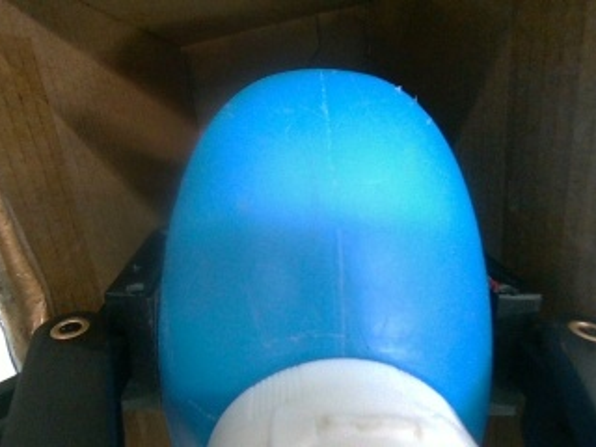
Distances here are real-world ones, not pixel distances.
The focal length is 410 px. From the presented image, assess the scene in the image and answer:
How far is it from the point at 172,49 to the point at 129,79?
0.063m

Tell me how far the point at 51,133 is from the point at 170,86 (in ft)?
0.315

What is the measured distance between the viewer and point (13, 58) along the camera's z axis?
71mm

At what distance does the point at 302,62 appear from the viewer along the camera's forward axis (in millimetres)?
202

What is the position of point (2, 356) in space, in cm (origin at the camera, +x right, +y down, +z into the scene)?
(-21.2, 9.6, 27.1)

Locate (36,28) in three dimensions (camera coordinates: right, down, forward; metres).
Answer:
(-0.054, -0.040, 0.079)

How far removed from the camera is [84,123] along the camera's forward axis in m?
0.094

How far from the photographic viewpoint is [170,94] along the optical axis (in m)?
0.166

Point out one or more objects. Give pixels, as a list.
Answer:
- blue bottle (325, 252)

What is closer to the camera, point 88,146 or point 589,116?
point 589,116

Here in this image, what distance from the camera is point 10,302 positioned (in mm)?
62

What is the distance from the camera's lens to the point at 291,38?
0.198 metres

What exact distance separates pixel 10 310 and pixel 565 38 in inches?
3.91

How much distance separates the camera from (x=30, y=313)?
0.060 m

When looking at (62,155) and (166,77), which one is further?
(166,77)

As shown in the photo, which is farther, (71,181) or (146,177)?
(146,177)

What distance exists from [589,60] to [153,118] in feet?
0.404

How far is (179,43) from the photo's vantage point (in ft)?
0.613
